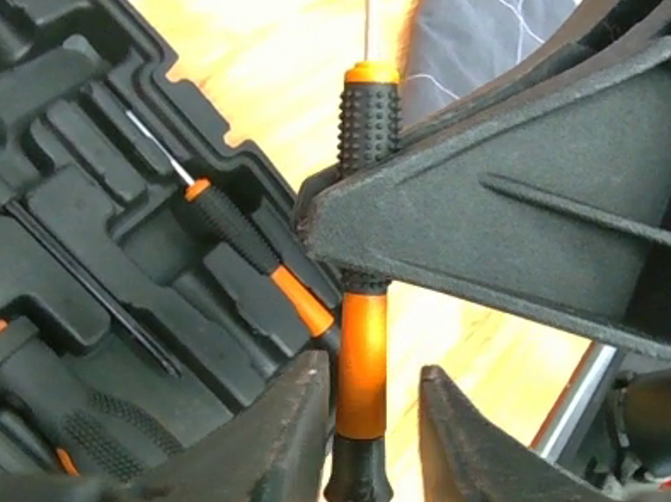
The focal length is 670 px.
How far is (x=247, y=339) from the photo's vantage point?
25.8cm

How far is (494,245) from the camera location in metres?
0.132

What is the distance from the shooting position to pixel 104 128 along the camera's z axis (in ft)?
0.835

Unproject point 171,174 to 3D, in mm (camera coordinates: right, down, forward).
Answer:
(-63, -29, 262)

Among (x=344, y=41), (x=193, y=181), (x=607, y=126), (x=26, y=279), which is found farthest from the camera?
(x=344, y=41)

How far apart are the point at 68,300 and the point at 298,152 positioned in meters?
0.142

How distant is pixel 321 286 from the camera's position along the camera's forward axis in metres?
0.279

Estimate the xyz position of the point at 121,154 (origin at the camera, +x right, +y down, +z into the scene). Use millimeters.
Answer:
(-79, -36, 255)

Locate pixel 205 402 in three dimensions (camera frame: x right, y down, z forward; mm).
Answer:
(-48, 56, 244)

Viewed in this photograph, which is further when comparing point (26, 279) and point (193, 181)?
point (193, 181)

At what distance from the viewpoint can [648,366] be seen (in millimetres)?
407

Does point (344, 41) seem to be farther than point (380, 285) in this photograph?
Yes

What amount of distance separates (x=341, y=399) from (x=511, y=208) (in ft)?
0.171

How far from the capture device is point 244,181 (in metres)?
0.275

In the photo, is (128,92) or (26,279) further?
(128,92)

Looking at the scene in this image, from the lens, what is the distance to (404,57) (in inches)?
15.50

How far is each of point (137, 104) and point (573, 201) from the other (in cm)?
18.4

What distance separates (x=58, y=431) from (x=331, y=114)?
0.682 feet

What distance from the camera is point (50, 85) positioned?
261 millimetres

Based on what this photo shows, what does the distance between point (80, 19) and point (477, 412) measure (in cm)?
22.9

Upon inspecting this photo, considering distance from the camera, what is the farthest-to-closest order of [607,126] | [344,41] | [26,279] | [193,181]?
[344,41] → [193,181] → [26,279] → [607,126]

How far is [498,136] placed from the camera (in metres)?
0.128

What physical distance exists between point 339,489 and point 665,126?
100mm
